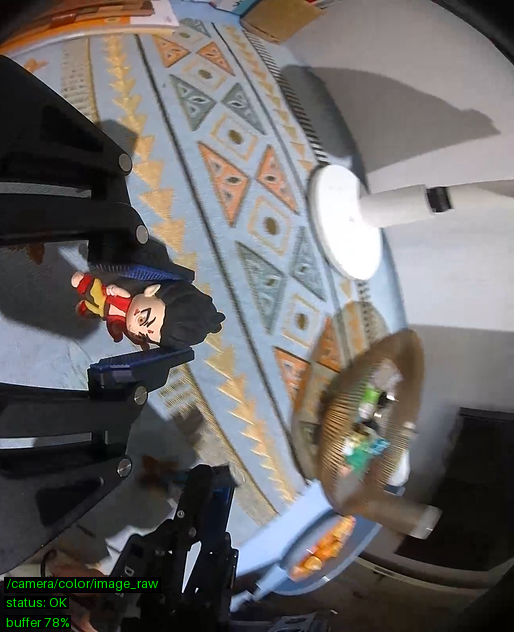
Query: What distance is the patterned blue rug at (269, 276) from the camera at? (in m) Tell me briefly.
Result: 0.218 meters from the camera.
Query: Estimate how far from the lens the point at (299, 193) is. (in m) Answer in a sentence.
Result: I'd say 0.240 meters.
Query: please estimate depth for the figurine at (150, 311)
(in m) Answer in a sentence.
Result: It's about 0.093 meters away.
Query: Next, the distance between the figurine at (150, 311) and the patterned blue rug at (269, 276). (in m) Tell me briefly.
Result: Best guess: 0.141 meters.
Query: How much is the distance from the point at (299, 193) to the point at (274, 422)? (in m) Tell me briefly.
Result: Approximately 0.244 meters.
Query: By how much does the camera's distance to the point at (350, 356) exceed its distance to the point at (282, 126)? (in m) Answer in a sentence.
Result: It's 0.076 meters farther away.
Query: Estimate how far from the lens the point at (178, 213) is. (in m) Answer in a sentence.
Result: The point at (178, 213) sits about 0.166 meters away.
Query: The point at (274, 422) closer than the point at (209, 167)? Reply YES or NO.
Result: NO
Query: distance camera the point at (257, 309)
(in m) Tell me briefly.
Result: About 0.210 meters.
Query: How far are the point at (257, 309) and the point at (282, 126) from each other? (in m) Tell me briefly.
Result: About 0.225 meters.
